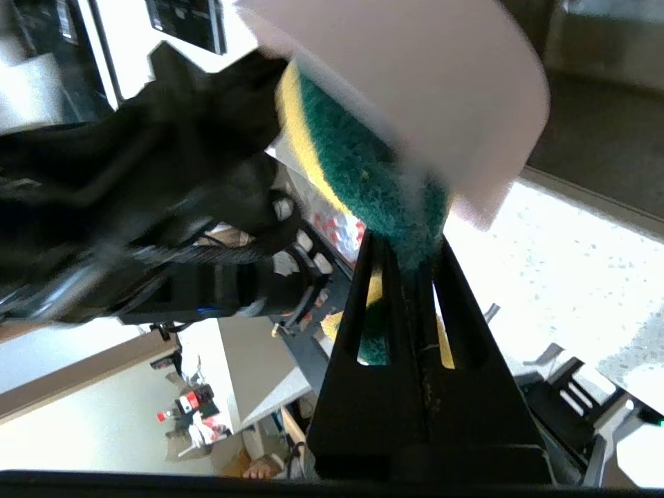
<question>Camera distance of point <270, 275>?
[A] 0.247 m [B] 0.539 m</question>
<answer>B</answer>
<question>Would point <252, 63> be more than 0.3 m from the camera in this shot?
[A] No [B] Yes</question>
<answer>A</answer>
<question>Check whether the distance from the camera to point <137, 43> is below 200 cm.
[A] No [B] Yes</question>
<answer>B</answer>
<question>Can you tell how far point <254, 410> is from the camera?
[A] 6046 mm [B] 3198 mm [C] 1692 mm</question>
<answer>C</answer>
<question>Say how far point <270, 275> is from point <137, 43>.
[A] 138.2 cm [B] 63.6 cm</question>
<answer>B</answer>
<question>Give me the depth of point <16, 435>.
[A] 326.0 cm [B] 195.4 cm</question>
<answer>A</answer>
